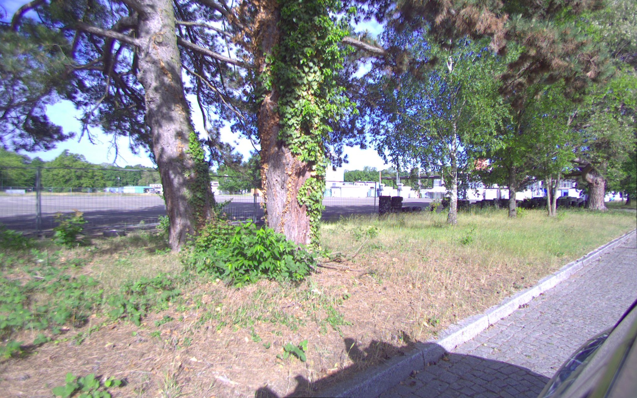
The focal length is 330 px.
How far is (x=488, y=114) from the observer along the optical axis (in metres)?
11.2

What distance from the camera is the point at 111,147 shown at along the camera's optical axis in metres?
11.0

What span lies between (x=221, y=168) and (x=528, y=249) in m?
9.84

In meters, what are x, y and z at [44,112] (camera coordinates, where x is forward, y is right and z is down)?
(9.78, -8.00, -2.37)

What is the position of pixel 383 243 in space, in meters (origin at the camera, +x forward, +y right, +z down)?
(7.24, 1.52, 1.02)

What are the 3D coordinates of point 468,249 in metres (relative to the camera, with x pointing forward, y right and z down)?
(6.83, 3.19, 1.08)

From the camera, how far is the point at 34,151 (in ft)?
34.2

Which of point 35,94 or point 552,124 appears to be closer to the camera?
point 35,94

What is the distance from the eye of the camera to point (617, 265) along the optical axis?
7.28 m

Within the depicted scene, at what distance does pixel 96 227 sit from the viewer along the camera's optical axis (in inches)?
479

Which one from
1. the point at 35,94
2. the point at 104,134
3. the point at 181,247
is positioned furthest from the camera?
the point at 104,134

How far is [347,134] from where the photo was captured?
12.2 meters

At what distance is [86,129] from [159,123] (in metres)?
5.33

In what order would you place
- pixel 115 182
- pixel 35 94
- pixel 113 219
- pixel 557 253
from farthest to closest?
pixel 113 219, pixel 115 182, pixel 35 94, pixel 557 253

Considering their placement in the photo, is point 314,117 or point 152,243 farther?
point 152,243

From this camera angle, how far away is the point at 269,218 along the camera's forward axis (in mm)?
4789

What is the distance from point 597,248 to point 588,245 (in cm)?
40

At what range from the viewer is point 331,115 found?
4.59m

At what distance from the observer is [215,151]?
483 inches

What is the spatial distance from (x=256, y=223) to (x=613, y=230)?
47.4ft

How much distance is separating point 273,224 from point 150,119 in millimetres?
3153

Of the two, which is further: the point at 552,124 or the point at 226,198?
the point at 552,124

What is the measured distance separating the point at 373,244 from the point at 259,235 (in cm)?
329
